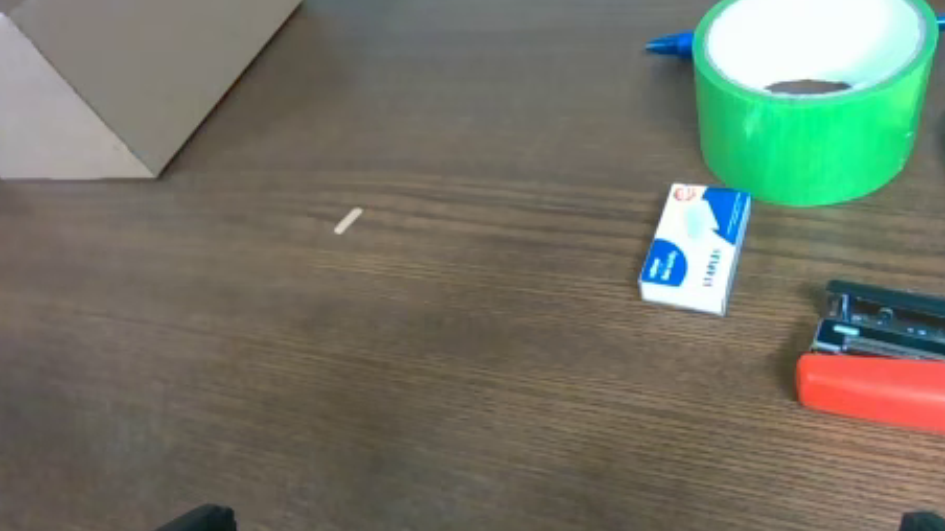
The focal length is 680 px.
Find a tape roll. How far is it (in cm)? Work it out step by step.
Position in the image: (810, 149)
Endpoints: (697, 89), (925, 89)
Span in the image = 925 - 697 = 228 px
Physical span: about 8.2 cm
Distance = focal length * physical span / span in the image = 680 * 8.2 / 228 = 24.5 cm
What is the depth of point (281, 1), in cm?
46.8
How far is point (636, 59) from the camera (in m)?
0.361
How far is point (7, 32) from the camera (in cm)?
31.4
